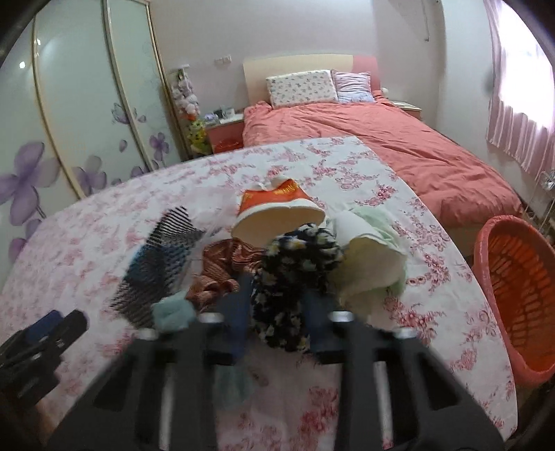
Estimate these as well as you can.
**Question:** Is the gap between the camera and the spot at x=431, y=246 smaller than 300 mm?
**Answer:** Yes.

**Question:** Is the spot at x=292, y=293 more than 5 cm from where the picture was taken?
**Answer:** Yes.

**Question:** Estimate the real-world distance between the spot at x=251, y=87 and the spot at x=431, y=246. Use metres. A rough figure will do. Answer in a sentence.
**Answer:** Measured point to point, the spot at x=251, y=87 and the spot at x=431, y=246 are 2.27 m apart.

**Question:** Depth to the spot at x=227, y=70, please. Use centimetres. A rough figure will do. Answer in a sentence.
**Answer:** Measured from the camera, the spot at x=227, y=70 is 178 cm away.

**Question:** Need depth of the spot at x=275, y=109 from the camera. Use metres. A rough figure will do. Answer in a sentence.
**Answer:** In this image, the depth of the spot at x=275, y=109 is roughly 1.80 m.

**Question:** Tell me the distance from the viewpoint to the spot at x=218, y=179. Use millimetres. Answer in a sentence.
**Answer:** In camera coordinates, the spot at x=218, y=179 has a depth of 352 mm.

